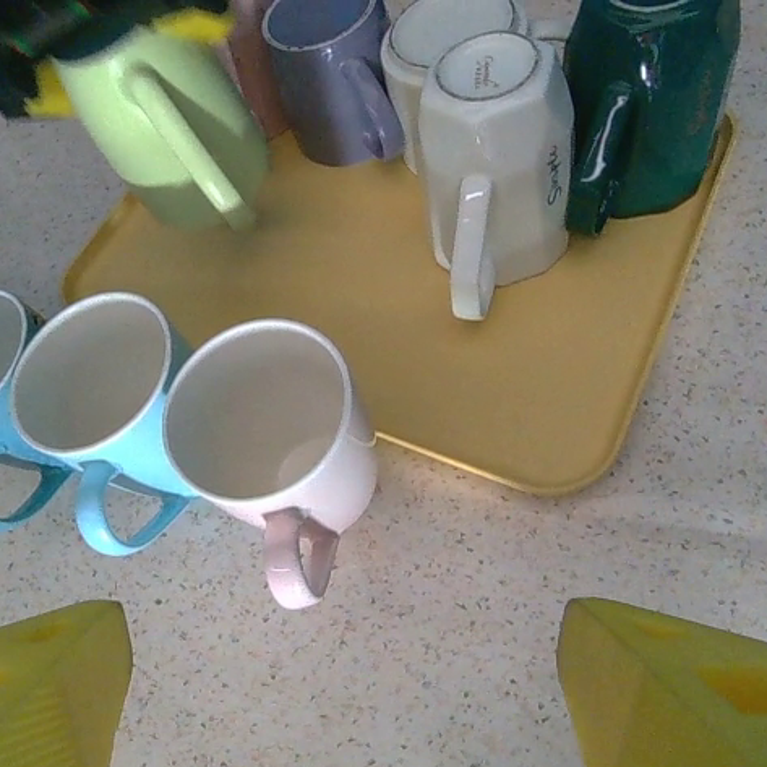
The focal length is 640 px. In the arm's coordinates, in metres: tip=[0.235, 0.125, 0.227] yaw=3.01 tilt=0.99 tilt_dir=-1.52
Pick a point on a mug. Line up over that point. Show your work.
Mug: pixel (177, 122)
Where the gripper would land: (474, 707)
Offset right in the image ≈ -0.094 m
Offset up in the image ≈ 0.233 m
Image right, in the arm's axes = (cos(yaw), sin(yaw)) = (cos(3.01), sin(3.01)) = (-0.991, 0.131)
Image up, in the arm's axes = (-sin(yaw), cos(yaw)) = (-0.131, -0.991)
Move = offset right × image right + offset up × image up = -0.094 × (-0.991, 0.131) + 0.233 × (-0.131, -0.991) = (0.063, -0.243) m
New position = tip + move = (0.235, 0.125) + (0.063, -0.243) = (0.298, -0.118) m
Length of the move = √(0.063² + (-0.243)²) = 0.251 m
Lined up already (within 0.02 m)? 0.251 ≥ 0.02, so no
